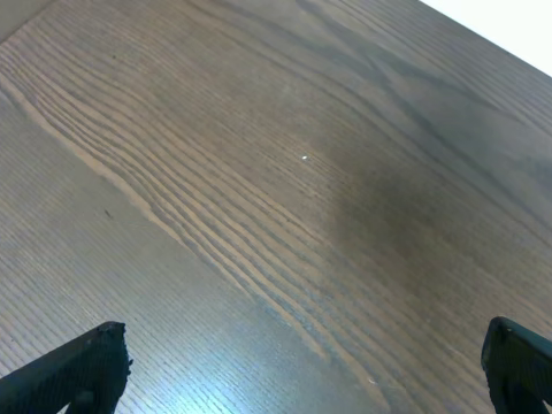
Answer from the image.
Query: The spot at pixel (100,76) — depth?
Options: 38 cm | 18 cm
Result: 38 cm
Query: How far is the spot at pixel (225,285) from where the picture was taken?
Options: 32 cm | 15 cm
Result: 32 cm
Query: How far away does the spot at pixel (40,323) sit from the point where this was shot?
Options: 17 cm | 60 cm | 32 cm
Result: 32 cm
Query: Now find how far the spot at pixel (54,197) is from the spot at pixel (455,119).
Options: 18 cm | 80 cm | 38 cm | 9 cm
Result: 38 cm
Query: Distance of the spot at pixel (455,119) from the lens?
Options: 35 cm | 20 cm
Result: 35 cm
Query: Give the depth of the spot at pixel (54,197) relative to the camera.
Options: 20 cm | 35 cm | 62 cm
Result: 35 cm
